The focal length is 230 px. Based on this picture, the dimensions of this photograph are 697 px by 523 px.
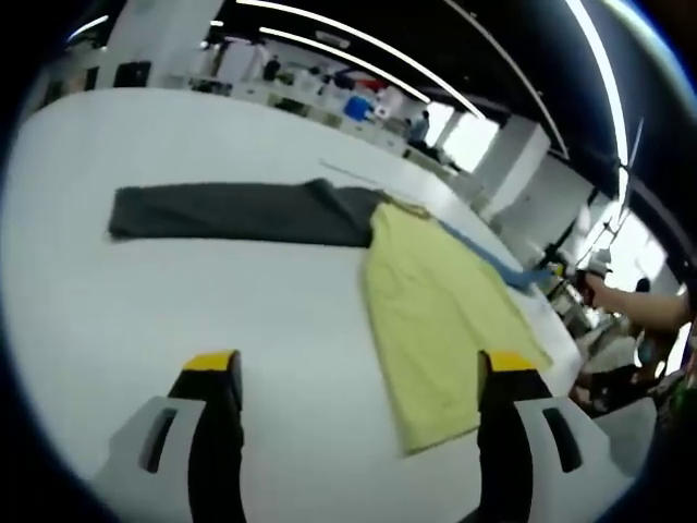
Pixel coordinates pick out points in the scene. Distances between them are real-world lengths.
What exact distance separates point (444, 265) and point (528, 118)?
4.779 meters

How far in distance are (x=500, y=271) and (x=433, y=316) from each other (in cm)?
35.6

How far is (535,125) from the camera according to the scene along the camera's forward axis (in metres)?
2.773

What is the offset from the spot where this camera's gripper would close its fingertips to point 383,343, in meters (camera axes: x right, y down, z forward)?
(0.024, 0.022, 0.055)

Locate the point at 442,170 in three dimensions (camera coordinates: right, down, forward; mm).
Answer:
(1020, -1023, 2529)

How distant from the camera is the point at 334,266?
229 mm

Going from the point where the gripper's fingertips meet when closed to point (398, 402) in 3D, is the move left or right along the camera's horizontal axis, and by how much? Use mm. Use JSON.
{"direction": "right", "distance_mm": 32}

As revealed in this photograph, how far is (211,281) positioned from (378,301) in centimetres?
14.6

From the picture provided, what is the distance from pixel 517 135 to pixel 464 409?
478.7 centimetres

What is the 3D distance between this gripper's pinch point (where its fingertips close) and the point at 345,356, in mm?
41

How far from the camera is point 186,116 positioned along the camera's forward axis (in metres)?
0.370

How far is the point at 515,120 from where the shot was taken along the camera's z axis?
315.8cm

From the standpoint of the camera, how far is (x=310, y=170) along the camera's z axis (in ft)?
1.299

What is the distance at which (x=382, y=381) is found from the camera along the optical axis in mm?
154

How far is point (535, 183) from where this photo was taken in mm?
3482

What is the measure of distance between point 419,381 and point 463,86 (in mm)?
5745

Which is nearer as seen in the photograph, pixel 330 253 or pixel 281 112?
pixel 330 253

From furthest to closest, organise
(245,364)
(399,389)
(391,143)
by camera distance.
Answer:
1. (391,143)
2. (399,389)
3. (245,364)

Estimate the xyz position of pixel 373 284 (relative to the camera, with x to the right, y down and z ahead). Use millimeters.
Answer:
(15, 29, 226)

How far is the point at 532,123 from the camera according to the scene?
283.4 centimetres

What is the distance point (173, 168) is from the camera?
0.706 ft

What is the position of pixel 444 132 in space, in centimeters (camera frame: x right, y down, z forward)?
(227.9, -322.8, 515.8)

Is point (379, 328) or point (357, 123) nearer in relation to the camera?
point (379, 328)

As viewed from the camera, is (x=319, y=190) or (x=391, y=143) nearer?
(x=319, y=190)

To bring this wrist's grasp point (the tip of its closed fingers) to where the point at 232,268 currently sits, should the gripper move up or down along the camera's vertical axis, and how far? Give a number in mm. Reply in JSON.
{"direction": "up", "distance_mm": 40}

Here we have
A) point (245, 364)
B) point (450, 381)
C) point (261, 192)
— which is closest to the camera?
point (245, 364)

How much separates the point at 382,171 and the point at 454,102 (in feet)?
19.636
